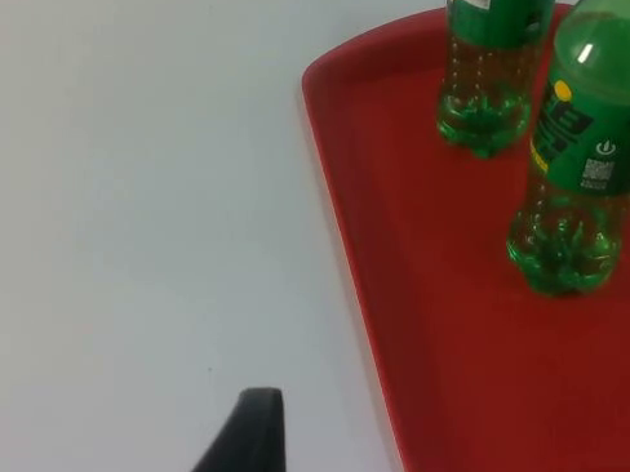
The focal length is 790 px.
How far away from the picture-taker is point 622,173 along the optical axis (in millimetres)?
382

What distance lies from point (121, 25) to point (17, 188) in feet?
0.61

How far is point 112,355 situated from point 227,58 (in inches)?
10.58

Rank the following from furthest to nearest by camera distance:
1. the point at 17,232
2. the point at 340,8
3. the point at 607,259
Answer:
1. the point at 340,8
2. the point at 17,232
3. the point at 607,259

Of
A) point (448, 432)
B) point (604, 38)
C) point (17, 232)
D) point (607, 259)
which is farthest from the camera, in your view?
point (17, 232)

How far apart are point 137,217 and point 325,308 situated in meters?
0.14

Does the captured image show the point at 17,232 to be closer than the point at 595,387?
No

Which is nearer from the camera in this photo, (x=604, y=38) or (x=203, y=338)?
(x=604, y=38)

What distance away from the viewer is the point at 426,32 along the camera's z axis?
583 mm

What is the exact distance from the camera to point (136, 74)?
608 millimetres

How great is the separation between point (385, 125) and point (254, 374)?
21.5 centimetres

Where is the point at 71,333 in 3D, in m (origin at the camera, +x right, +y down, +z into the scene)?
(-0.142, 0.057, 0.462)

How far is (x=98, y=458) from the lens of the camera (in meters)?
0.41

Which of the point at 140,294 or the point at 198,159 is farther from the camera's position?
the point at 198,159

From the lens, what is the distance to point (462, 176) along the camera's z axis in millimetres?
529

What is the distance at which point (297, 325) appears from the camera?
1.510 ft

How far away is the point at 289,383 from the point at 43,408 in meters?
0.13

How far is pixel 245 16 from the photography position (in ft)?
2.14

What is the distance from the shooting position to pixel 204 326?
462mm

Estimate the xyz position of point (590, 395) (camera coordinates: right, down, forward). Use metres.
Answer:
(0.146, 0.085, 0.427)

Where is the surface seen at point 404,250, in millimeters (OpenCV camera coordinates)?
(56, 9, 491)

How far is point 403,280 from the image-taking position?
1.563ft

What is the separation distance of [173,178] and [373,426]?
8.76 inches
